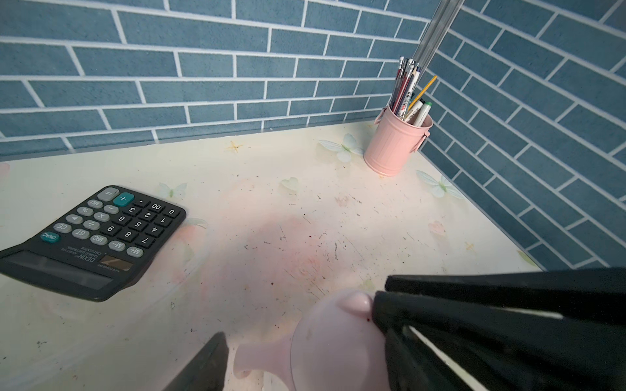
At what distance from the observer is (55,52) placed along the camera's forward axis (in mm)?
283

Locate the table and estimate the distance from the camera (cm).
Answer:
(304, 190), 40.5 cm

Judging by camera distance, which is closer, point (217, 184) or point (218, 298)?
point (218, 298)

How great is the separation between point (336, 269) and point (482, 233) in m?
0.35

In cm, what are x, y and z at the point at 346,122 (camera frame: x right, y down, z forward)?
(11.8, -23.6, 63.4)

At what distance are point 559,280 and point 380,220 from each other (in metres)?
0.34

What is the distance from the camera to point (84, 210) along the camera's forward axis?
27.3 centimetres

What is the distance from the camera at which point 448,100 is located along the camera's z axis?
1.816 ft

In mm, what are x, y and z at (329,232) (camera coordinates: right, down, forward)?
(39, 35, 360)

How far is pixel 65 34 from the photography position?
27.6cm

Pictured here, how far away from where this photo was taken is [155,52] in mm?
330

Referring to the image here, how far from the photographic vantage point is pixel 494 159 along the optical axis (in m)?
0.51

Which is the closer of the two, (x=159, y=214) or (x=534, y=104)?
(x=159, y=214)

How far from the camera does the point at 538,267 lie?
48.6cm

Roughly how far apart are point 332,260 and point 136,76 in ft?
1.32

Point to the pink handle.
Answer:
(257, 355)

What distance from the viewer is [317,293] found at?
0.971 feet

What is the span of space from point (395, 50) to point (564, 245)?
54.0cm

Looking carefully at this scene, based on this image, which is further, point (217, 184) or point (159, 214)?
point (217, 184)
